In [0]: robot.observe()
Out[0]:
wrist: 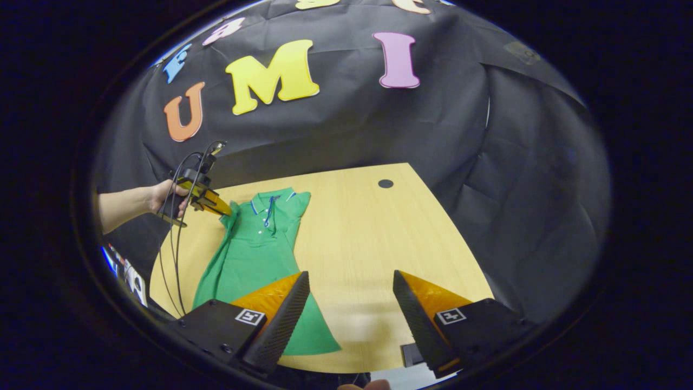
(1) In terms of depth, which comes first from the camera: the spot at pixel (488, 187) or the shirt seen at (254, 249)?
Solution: shirt seen at (254, 249)
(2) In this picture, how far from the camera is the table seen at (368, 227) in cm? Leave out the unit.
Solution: 45.1
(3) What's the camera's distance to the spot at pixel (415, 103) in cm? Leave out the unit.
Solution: 50.9
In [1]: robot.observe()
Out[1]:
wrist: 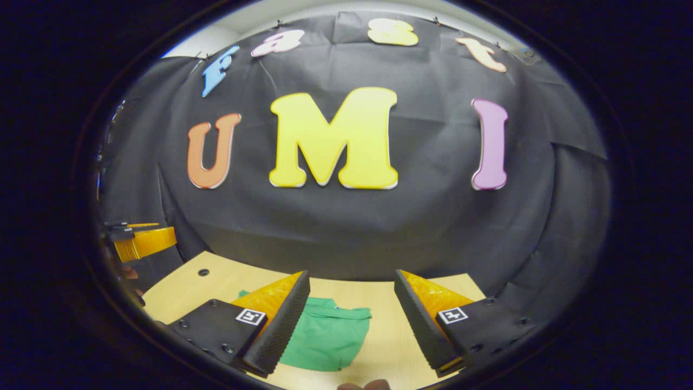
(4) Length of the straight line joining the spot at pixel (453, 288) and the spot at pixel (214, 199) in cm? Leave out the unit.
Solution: 86.7
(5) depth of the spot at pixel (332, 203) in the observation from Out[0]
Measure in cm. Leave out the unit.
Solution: 54.7
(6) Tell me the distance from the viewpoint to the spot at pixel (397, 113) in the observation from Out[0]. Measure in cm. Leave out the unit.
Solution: 54.4
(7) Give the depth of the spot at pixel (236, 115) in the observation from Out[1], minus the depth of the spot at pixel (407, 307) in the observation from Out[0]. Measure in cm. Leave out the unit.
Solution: 31.9
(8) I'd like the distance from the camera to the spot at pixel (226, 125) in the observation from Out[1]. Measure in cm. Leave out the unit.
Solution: 42.1
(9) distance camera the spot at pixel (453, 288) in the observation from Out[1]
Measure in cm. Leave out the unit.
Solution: 41.9
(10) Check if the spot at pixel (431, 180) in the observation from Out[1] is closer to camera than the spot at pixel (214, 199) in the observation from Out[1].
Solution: Yes.
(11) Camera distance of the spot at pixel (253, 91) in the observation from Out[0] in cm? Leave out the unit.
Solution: 43.8
